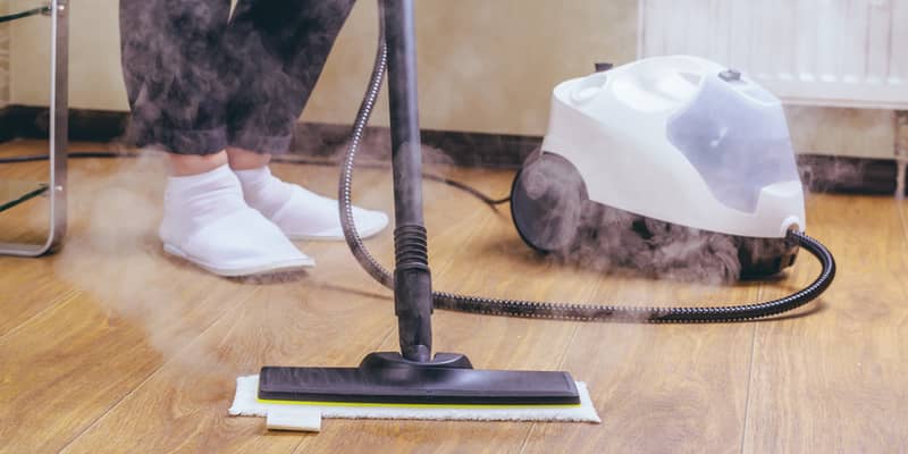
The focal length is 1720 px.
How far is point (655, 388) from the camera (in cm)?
167.0
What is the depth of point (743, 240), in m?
1.98
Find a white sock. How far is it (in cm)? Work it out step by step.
Pixel: (302, 208)
Edges: (236, 175), (377, 233)
Size in pixels = √((377 - 236)² + (233 - 175)²) = 152 px
Physical size ≈ 19.2 cm
Distance = focal length × physical size / size in pixels = 1720 × 19.2 / 152 = 217.3 cm
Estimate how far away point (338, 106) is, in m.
2.69
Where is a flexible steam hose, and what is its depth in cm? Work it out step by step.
Pixel: (553, 305)
Edges: (338, 190), (818, 295)
Size in pixels = √((818 - 338)² + (295 - 190)²) = 491 px
Physical size ≈ 53.1 cm
Distance = focal length × physical size / size in pixels = 1720 × 53.1 / 491 = 186.0 cm
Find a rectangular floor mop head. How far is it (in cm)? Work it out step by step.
Pixel: (410, 394)
Edges: (236, 394), (587, 394)
Size in pixels = 587 - 236 = 351 px
Physical size ≈ 32.4 cm
Distance = focal length × physical size / size in pixels = 1720 × 32.4 / 351 = 158.8 cm
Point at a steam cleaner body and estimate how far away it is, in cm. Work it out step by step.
Pixel: (663, 167)
Edges: (524, 165), (797, 171)
Size in pixels = √((797 - 524)² + (171 - 165)²) = 273 px
Physical size ≈ 31.7 cm
Distance = focal length × physical size / size in pixels = 1720 × 31.7 / 273 = 199.7 cm
